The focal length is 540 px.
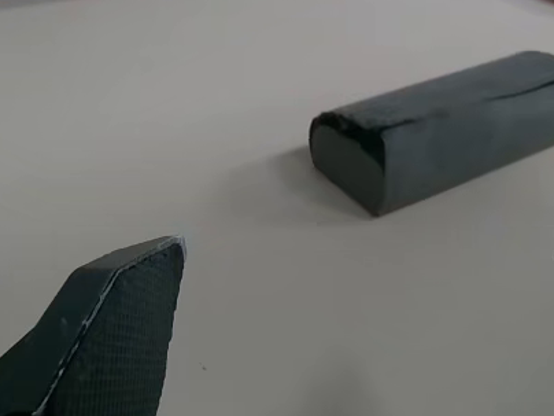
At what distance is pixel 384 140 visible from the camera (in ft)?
0.73

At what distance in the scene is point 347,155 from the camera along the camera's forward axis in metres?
0.24

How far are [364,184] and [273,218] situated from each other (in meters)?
0.04

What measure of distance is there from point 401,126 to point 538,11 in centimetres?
33.9

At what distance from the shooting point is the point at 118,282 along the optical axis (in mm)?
76

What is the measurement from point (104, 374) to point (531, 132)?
0.26 meters

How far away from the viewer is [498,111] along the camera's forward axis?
25.9 centimetres

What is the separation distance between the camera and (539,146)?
0.28 m

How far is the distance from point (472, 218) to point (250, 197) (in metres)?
0.10

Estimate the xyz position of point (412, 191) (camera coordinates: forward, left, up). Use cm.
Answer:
(24.1, -6.1, 0.7)

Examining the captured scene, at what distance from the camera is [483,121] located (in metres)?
0.26

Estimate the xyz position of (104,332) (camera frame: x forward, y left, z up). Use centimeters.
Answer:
(7.0, 2.2, -1.6)

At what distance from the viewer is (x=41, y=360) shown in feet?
0.21

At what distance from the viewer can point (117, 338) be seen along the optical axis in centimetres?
7.4

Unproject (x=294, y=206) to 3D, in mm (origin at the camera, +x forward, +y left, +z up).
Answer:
(245, -8, 1)

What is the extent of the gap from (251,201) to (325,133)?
4.6cm

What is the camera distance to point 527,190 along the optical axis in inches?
10.01
